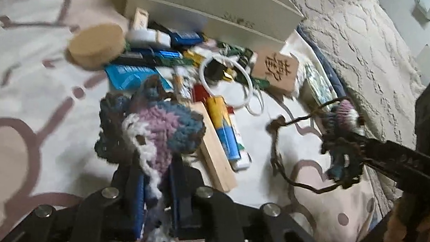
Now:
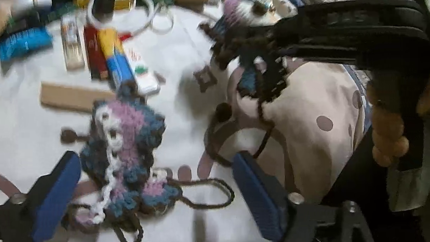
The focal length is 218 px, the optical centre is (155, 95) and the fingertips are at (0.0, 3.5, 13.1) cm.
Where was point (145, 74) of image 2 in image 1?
[242, 152]
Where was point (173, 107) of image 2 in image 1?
[257, 186]
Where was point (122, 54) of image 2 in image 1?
[230, 128]
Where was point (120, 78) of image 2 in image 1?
[228, 152]
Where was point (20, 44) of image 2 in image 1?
[137, 81]
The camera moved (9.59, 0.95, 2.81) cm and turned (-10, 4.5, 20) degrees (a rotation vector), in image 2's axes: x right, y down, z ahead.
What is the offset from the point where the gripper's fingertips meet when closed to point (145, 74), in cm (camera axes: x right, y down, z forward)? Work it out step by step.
Match in image 1: (242, 152)
Lens distortion: too large to triangulate
Depth by eye ≈ 20.5 cm
Right of the camera = (x − centre x) × depth / focal length = (145 − 155) × 20.5 / 218 = -0.9 cm
Down from the camera = (y − centre y) × depth / focal length = (74 − 95) × 20.5 / 218 = -2.0 cm
From the fingertips = (right, down, depth) − fingertips = (-0.9, -2.0, 20.5) − (0.0, 3.5, 13.1) = (-0.9, -5.5, 7.4) cm
Between the fingers? no
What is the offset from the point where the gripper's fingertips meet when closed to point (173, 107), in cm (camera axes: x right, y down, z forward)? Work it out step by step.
Match in image 1: (257, 186)
Lens distortion: too large to triangulate
Depth by eye ≈ 19.6 cm
Right of the camera = (x − centre x) × depth / focal length = (173 − 155) × 19.6 / 218 = 1.6 cm
Down from the camera = (y − centre y) × depth / focal length = (107 − 95) × 19.6 / 218 = 1.1 cm
From the fingertips = (right, down, depth) − fingertips = (1.6, 1.1, 19.6) − (0.0, 3.5, 13.1) = (1.6, -2.4, 6.5) cm
Between the fingers? no
